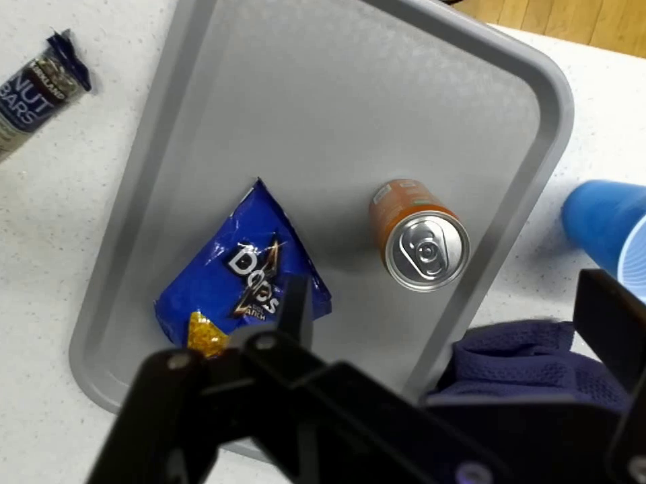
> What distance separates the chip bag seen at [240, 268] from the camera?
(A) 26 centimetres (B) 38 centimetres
(B)
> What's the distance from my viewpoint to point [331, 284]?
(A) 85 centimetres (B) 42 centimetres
(B)
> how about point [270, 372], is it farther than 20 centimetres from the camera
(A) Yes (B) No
(B)
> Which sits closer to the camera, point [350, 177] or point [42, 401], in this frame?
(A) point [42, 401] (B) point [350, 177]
(B)
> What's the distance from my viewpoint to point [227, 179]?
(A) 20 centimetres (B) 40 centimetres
(B)
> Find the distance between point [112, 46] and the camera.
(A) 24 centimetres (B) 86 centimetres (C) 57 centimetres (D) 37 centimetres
(D)
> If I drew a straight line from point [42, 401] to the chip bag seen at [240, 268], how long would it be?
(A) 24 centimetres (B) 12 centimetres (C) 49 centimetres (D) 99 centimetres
(A)
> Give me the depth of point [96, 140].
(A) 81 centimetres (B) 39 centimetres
(B)
